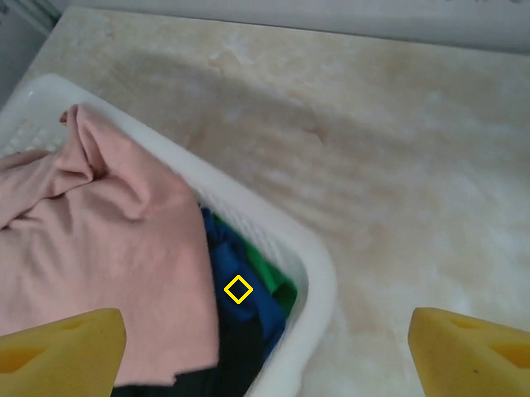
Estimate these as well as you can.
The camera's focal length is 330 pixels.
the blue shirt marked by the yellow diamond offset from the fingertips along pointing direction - 11 cm
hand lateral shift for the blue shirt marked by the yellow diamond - Left by 2 cm
